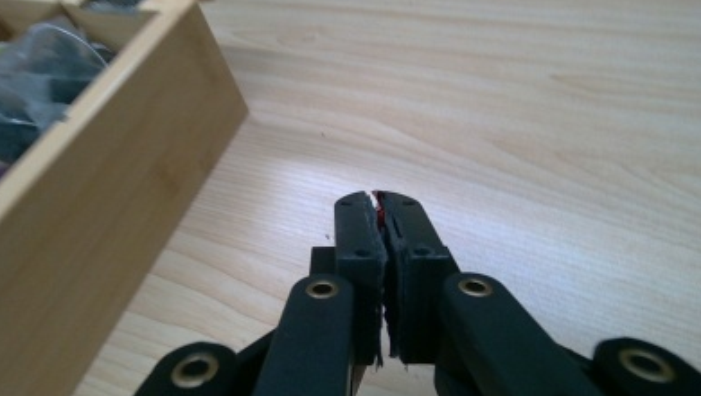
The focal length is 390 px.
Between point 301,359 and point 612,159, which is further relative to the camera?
point 612,159

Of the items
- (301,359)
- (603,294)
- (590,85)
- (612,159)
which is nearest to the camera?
(301,359)

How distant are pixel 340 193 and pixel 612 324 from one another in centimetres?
12.6

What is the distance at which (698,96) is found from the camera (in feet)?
0.67

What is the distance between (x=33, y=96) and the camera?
0.16 metres

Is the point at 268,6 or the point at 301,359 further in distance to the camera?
the point at 268,6

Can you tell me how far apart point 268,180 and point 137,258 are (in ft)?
0.24

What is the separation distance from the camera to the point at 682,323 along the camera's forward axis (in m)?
0.15

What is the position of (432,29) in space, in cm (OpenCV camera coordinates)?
(5.4, -11.2, 25.9)

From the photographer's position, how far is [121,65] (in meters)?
0.16

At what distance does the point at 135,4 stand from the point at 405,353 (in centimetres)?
20.0

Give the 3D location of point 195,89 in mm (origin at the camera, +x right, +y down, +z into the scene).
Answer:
(-78, -55, 193)

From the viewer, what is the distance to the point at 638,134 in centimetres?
19.6

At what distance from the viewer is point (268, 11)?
0.30 meters

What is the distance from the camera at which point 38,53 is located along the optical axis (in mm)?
172

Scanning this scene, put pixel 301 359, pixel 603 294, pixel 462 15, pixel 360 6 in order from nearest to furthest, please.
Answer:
pixel 301 359
pixel 603 294
pixel 462 15
pixel 360 6

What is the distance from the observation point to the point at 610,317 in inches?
6.01

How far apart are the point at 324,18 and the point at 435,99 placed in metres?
0.12

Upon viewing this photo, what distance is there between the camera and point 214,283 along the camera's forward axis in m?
0.18

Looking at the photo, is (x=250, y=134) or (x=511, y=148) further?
(x=250, y=134)

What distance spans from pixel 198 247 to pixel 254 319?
0.05 meters

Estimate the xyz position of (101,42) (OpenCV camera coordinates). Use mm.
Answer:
(-132, -83, 202)

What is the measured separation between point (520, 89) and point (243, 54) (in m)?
0.18
